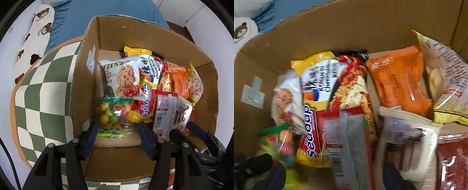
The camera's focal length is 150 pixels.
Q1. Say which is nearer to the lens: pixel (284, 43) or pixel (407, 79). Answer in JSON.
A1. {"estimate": "pixel (407, 79)"}

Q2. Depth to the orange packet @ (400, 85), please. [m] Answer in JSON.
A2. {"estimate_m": 0.182}

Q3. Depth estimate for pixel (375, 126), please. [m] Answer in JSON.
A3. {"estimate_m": 0.184}

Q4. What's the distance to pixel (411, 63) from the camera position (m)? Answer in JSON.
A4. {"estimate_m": 0.187}

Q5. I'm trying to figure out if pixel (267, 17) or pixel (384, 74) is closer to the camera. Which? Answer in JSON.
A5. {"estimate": "pixel (384, 74)"}

